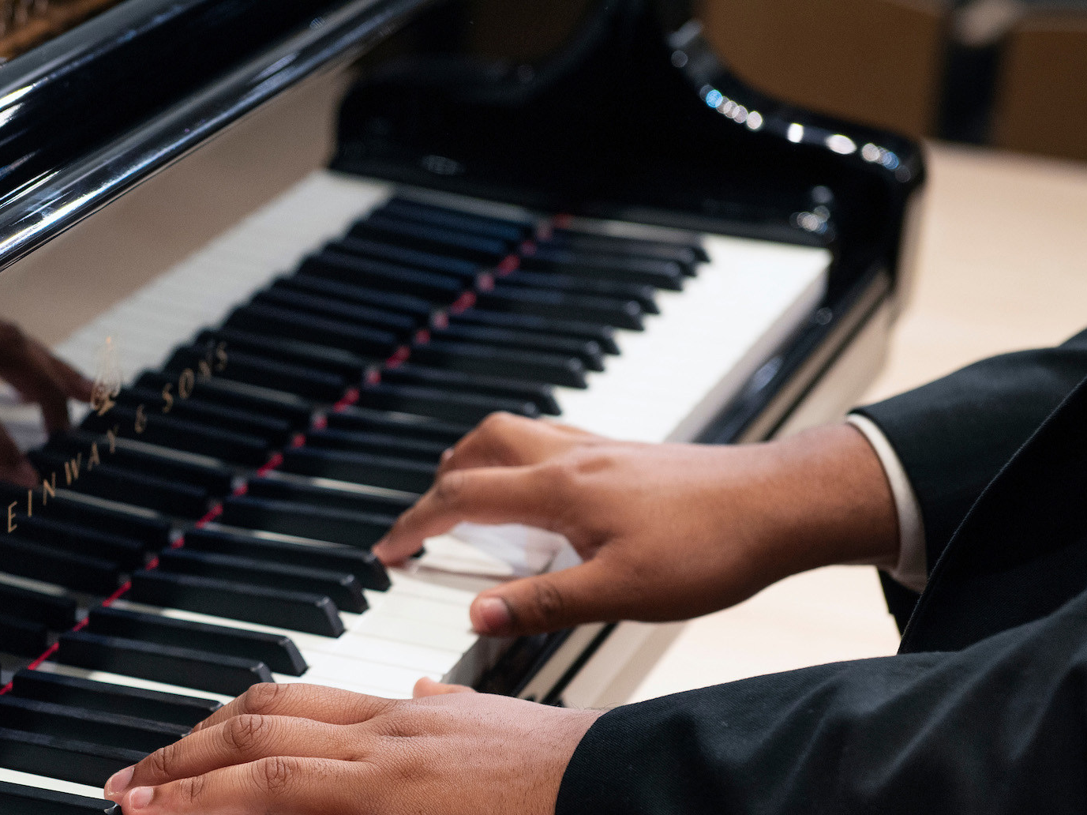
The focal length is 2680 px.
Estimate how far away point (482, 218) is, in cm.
130.0
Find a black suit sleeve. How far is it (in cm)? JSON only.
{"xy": [980, 423], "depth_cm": 106.9}
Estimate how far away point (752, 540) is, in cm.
105.9
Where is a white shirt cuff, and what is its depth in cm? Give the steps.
Position in the image: (904, 506)
Edges: (868, 417), (923, 590)
Apparent size = √((923 − 868)² + (590 − 417)²) = 182 px
Actual size ≈ 7.3 cm
Distance = focal length × actual size / apparent size = 2680 × 7.3 / 182 = 107.5 cm
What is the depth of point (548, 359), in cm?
122.3
